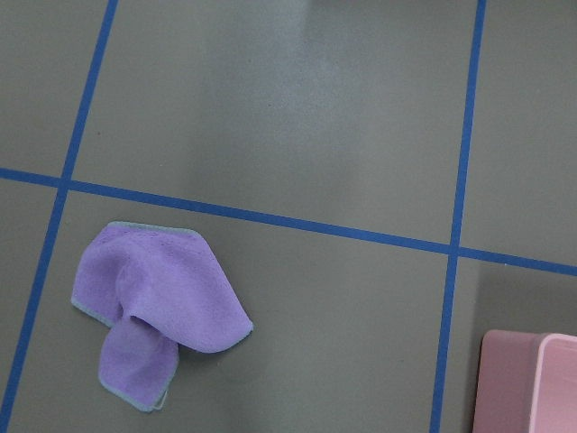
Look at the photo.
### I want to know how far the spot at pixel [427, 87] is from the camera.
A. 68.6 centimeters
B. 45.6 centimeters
B.

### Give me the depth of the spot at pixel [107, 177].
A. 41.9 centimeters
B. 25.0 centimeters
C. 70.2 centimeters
A.

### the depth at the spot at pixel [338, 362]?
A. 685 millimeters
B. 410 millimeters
B.

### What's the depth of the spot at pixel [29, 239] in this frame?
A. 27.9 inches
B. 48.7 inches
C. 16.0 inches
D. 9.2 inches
C.

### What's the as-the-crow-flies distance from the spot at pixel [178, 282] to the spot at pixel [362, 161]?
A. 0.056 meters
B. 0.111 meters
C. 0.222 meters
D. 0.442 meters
C.

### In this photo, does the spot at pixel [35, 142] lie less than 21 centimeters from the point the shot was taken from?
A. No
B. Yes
A.

